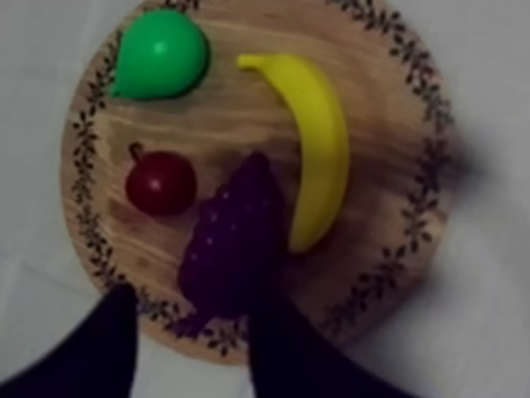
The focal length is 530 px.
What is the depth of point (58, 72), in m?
0.46
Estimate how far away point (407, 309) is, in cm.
33.3
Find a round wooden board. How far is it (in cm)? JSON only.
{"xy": [271, 6], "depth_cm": 38.6}
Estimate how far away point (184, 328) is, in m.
0.38
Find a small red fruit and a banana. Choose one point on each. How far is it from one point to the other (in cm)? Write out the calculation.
Small red fruit: at (161, 184), depth: about 36.1 cm
Banana: at (294, 75), depth: about 34.5 cm
Gap across the image: about 11.6 cm
Depth gap = 36.1 - 34.5 = 1.6 cm
Distance = sqrt(gap across the image^2 + depth gap^2) = sqrt(11.6^2 + 1.6^2) = 11.7 cm
